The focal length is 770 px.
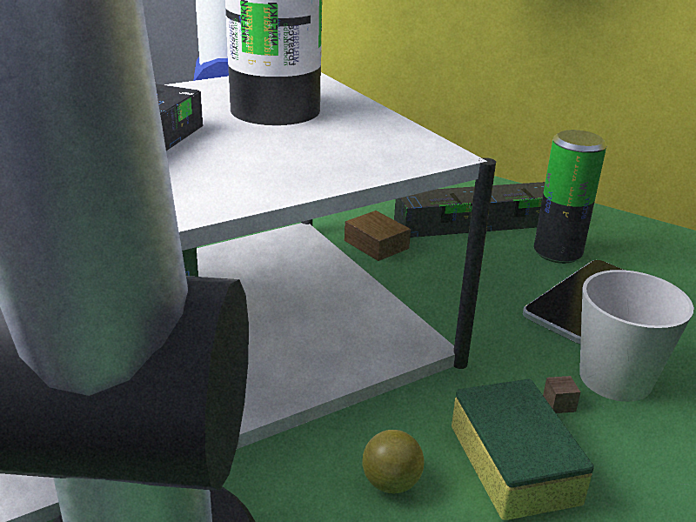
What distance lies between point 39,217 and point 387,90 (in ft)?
3.288

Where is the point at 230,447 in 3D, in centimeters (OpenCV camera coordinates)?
(-5.9, 9.5, 38.9)

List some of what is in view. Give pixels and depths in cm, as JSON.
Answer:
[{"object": "can", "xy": [569, 195], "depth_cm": 77.9}, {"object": "box", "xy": [457, 209], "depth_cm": 85.5}, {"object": "cup", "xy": [624, 345], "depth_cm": 59.3}, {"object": "block", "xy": [562, 394], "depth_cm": 60.3}]

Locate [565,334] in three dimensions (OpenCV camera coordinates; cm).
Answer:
(19.8, 6.7, 70.1)

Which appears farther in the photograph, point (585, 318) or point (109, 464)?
point (585, 318)

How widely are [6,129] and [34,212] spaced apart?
0.033 meters

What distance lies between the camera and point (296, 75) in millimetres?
603

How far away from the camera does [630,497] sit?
539 mm

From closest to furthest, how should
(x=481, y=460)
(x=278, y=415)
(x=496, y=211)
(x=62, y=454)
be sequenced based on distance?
(x=62, y=454)
(x=481, y=460)
(x=278, y=415)
(x=496, y=211)

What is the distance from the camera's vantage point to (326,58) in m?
1.258

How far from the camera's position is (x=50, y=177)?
0.838 feet

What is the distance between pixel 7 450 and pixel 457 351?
0.396 meters

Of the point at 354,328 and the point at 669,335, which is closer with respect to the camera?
the point at 669,335

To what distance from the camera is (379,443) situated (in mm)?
520

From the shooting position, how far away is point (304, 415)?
1.933ft

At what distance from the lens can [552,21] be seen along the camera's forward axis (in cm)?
103.0

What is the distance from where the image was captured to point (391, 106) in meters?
1.227

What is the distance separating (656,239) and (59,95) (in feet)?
2.550
